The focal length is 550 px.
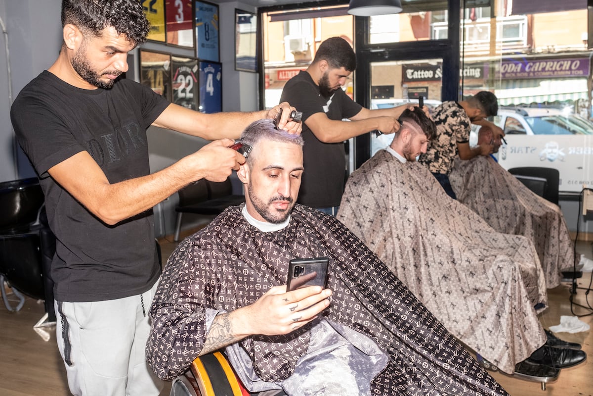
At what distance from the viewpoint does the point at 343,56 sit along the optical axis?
8.95ft

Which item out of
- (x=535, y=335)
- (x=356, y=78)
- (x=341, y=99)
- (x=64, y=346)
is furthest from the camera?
(x=356, y=78)

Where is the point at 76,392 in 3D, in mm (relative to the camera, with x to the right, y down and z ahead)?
(-606, 537, 1506)

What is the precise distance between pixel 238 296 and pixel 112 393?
0.43 metres

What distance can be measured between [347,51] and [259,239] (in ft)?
4.79

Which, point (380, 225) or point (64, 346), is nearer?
point (64, 346)

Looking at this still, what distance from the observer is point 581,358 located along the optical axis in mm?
2736

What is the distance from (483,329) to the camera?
2.49 m

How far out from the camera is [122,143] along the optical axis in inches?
58.6

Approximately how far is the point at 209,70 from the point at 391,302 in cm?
499

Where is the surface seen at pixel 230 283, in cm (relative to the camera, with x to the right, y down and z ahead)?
(-18, 23, 150)

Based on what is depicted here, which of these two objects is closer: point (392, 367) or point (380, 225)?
point (392, 367)

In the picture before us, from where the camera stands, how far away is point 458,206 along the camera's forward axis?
303cm

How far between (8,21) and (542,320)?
415cm

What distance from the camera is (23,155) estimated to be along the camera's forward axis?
13.2 feet

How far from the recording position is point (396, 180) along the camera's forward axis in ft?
8.93

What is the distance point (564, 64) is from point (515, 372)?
12.7ft

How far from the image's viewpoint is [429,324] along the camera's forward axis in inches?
64.8

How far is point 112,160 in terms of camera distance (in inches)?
56.8

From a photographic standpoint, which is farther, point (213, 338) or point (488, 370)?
point (488, 370)

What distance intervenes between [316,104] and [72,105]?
144cm

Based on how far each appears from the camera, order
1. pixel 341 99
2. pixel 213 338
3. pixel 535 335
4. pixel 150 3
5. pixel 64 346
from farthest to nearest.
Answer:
1. pixel 150 3
2. pixel 341 99
3. pixel 535 335
4. pixel 64 346
5. pixel 213 338

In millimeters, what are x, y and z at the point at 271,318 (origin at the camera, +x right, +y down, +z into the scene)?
(-52, 252, 1145)
